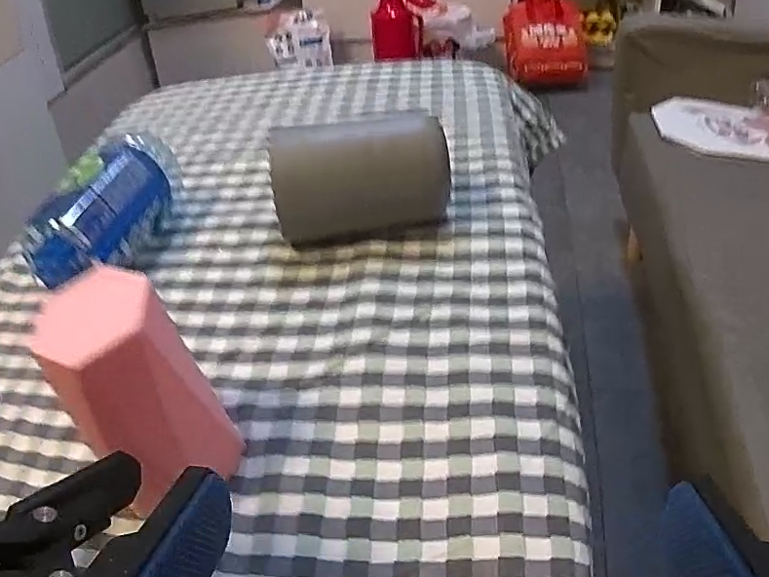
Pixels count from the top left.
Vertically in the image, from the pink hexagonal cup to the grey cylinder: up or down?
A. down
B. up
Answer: B
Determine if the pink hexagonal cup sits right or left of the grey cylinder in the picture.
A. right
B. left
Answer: B
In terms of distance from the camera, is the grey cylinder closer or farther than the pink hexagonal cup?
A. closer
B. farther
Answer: B
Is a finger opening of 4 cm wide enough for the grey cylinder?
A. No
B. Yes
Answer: A
